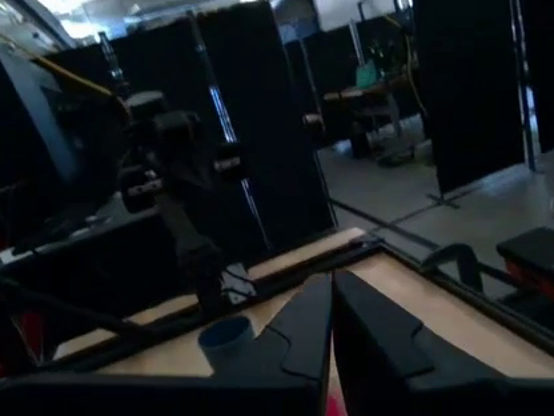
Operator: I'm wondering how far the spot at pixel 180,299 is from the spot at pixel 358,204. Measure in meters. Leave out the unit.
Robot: 3.12
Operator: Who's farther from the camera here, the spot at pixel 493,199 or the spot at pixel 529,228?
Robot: spot at pixel 493,199
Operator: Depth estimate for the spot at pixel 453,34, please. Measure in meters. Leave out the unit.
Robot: 3.22
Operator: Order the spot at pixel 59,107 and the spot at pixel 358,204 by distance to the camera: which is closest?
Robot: spot at pixel 59,107
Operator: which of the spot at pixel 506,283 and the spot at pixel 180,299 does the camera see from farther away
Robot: spot at pixel 506,283
